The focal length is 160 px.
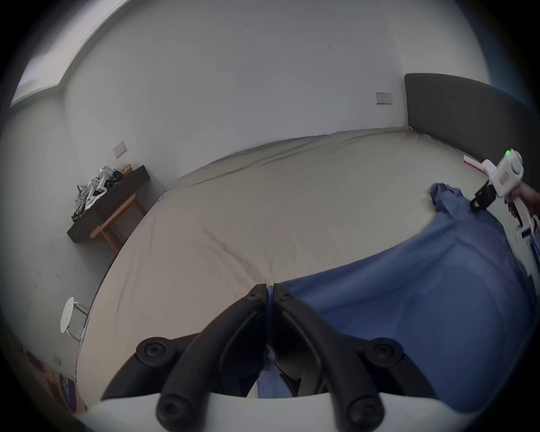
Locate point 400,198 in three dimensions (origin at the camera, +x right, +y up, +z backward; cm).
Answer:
(35.3, 4.8, -33.7)

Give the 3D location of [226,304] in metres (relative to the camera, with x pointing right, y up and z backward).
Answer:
(-0.078, -0.157, -0.252)

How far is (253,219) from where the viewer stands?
432mm

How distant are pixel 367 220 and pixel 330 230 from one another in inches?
3.72

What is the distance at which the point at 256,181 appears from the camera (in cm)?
62.0

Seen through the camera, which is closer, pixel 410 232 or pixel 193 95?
pixel 410 232

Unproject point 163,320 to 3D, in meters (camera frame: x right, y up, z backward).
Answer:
(-0.222, -0.217, -0.237)

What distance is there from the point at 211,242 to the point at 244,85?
38.76 inches

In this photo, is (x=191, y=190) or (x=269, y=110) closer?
(x=191, y=190)

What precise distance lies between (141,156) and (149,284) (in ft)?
3.896

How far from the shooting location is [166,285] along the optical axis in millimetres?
311

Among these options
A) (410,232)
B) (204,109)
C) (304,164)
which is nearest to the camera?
(410,232)

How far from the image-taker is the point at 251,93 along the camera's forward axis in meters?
0.823

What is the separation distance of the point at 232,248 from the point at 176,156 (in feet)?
3.447

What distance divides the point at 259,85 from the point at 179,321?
1.183 meters

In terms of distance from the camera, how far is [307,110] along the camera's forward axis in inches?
35.71

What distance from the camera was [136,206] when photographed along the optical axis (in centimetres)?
86.6

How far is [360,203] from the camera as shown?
36.9 centimetres

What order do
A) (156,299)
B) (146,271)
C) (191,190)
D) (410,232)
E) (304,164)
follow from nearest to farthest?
(410,232) < (156,299) < (146,271) < (304,164) < (191,190)

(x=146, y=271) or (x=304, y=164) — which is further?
(x=304, y=164)

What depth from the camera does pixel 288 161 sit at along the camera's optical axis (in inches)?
27.97

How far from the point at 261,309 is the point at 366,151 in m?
0.795

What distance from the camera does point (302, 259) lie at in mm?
293
